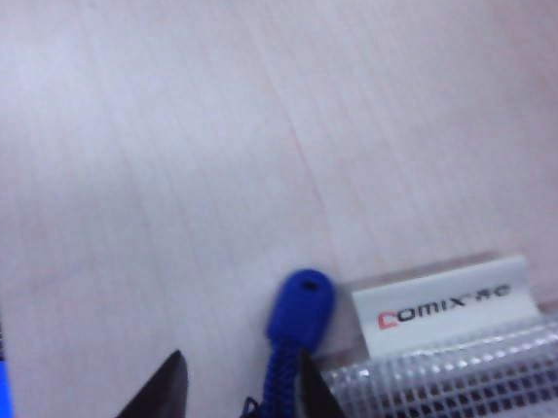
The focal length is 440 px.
<question>how long the white label is? Answer in m. Leave out the unit.</question>
<answer>0.043</answer>
<question>What width must the gripper clear to close on the white label? Answer in m. Leave out the unit.</question>
<answer>0.017</answer>
